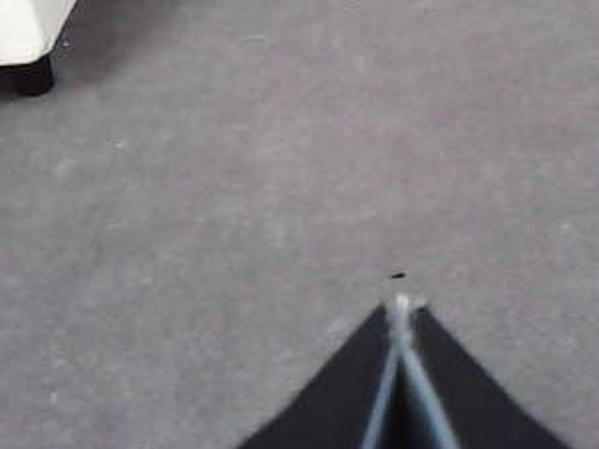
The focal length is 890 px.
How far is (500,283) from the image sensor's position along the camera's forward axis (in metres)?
0.307

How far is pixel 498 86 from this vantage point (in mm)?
410

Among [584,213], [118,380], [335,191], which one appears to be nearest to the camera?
[118,380]

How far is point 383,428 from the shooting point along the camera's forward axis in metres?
0.105

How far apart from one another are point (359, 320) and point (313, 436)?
211 mm

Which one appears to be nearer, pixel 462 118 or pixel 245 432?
pixel 245 432

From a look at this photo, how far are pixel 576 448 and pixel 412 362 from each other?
163mm

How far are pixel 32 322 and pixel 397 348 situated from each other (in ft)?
0.748

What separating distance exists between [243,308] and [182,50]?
19.9cm

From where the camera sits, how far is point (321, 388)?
0.338 ft

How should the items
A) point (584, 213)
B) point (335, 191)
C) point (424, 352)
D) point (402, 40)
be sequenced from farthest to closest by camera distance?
point (402, 40), point (335, 191), point (584, 213), point (424, 352)

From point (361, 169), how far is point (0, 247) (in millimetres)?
139

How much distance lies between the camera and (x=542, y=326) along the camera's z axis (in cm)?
28.9

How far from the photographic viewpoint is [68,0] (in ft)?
1.441

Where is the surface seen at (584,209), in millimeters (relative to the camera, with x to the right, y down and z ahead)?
(108, -5, 333)

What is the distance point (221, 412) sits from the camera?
0.277m

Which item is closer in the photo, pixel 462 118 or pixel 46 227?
pixel 46 227

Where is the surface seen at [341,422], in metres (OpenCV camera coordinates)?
(0.004, 0.020, 0.094)

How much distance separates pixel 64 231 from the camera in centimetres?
35.4

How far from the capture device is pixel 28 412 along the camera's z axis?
0.287 meters

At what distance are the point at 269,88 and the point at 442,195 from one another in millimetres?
119

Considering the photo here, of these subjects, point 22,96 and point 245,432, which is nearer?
point 245,432

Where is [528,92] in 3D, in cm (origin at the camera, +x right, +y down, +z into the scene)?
(10.5, -6.1, 40.3)
